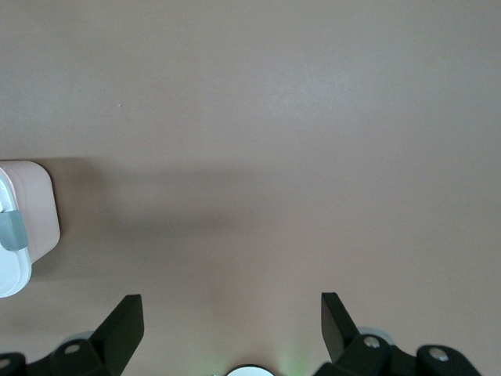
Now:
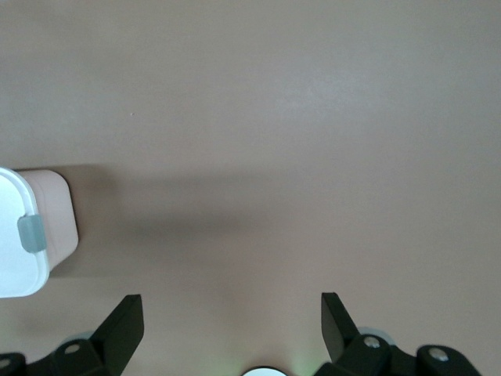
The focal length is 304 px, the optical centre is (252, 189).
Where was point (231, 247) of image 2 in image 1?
[219, 245]
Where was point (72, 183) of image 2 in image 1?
[54, 176]
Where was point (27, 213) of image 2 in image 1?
[4, 209]
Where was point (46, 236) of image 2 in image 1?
[27, 233]
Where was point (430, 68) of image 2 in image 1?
[423, 70]
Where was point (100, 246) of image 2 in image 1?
[83, 242]
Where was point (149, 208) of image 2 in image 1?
[136, 204]
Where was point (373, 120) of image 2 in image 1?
[365, 120]
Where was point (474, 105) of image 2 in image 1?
[464, 108]
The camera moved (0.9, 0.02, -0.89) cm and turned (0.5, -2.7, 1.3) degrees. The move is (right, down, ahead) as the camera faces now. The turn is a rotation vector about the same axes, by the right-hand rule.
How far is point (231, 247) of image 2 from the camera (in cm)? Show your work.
Same point in image 1: (219, 245)
Lens distortion: small
Without the rotation = (219, 245) rotated by (-0.5, 2.7, -1.3) degrees = (235, 248)
Disparity in x = 235 − 231 = 4 px, too small to triangulate
Estimated depth ≈ 65.7 cm
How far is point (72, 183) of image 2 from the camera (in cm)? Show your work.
Same point in image 1: (54, 176)
Lens distortion: small
Without the rotation = (54, 176) rotated by (-0.5, 2.7, -1.3) degrees = (74, 183)
Disparity in x = 74 − 72 = 2 px, too small to triangulate
Estimated depth ≈ 65.3 cm
